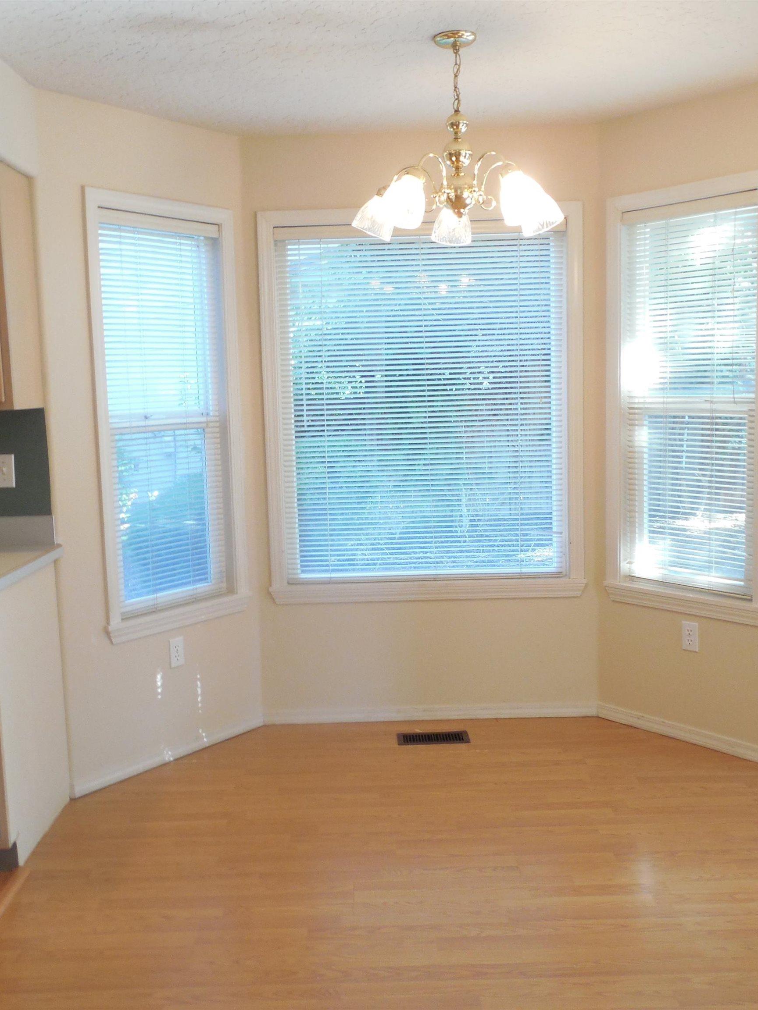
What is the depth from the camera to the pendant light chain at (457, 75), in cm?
295.1
